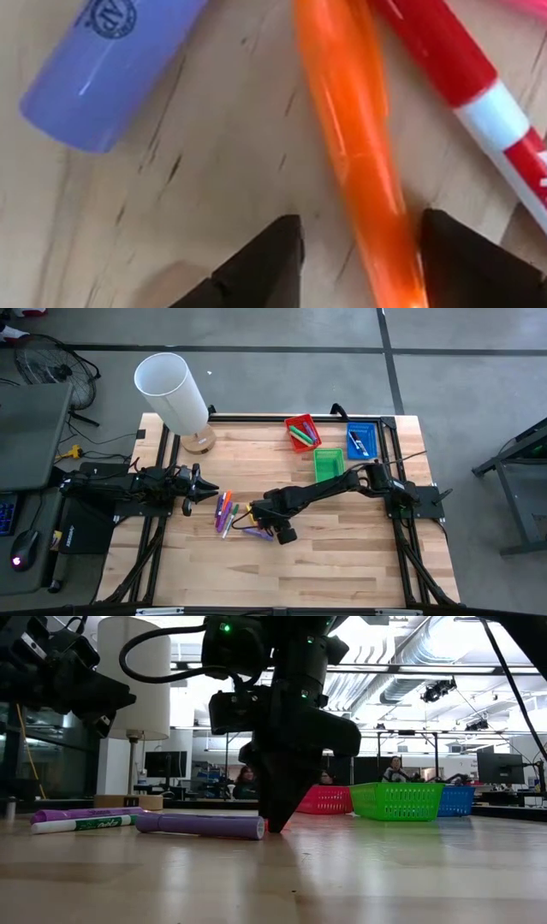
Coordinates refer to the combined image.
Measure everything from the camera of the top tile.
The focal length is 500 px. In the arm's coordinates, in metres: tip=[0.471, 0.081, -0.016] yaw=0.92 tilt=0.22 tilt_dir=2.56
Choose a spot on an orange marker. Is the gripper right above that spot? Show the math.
Orange marker: pixel (359, 148)
Going straight down, the gripper lands at: (364, 231)
Offset right in the picture ≈ -0.003 m
Offset up in the picture ≈ 0.020 m
Picture right, in the arm's axes = (cos(yaw), sin(yaw)) = (cos(0.92), sin(0.92)) = (0.606, 0.796)
Picture up, in the arm's axes = (-sin(yaw), cos(yaw)) = (-0.796, 0.606)
Move = offset right × picture right + offset up × picture up = -0.003 × (0.606, 0.796) + 0.020 × (-0.796, 0.606) = (-0.018, 0.010) m
New position = tip + move = (0.471, 0.081) + (-0.018, 0.010) = (0.453, 0.091) m
Distance to move = √((-0.018)² + 0.010²) = 0.021 m
Lined up (within 0.02 m)? 0.021 ≥ 0.02, so no
